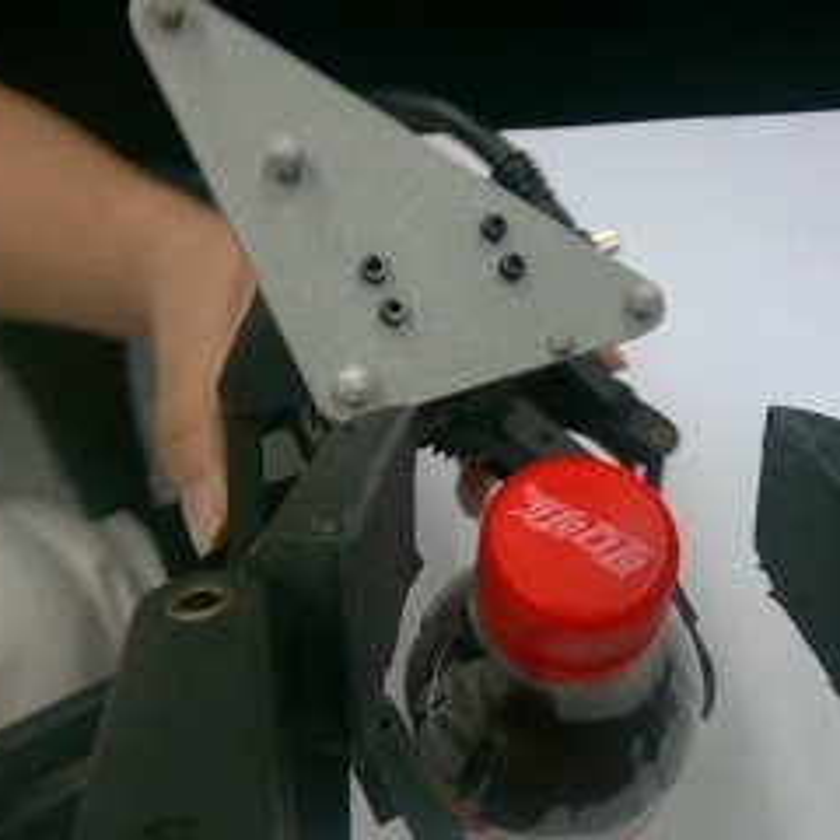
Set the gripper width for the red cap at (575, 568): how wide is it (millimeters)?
29
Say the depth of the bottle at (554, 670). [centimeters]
11.8
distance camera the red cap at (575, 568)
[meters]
0.113
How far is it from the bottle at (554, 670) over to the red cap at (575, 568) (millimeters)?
18
